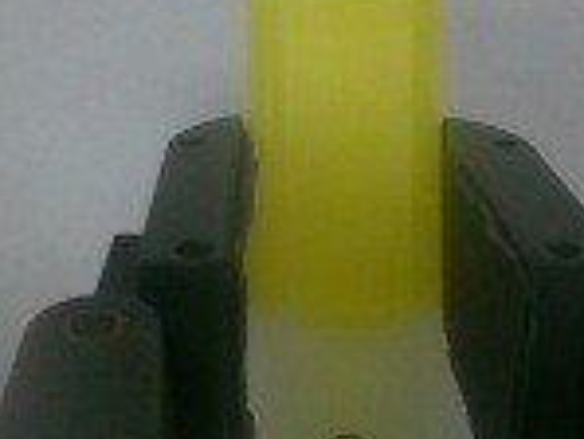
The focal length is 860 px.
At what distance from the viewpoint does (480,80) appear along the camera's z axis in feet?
0.455

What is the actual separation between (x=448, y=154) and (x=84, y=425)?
51 millimetres

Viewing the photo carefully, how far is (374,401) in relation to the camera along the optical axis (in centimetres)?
9.0

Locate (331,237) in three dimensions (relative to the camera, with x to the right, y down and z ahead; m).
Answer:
(0.004, 0.002, 0.091)

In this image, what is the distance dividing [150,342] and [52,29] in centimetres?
8.9

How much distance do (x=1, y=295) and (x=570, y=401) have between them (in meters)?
0.091

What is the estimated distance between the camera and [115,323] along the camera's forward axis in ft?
0.232

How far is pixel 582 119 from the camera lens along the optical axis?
0.137 meters

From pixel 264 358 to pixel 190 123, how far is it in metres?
0.057

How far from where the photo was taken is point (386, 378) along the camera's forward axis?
9.1 centimetres

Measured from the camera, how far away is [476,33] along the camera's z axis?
0.459 ft

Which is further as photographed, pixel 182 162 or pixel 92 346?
pixel 182 162

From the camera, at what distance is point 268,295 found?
3.61 inches

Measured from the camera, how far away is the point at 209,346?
2.89 inches

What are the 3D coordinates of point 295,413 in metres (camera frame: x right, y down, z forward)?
(0.000, 0.020, 0.090)

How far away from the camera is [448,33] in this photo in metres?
0.140

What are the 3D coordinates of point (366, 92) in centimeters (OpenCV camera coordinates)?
(0.8, -1.3, 8.8)
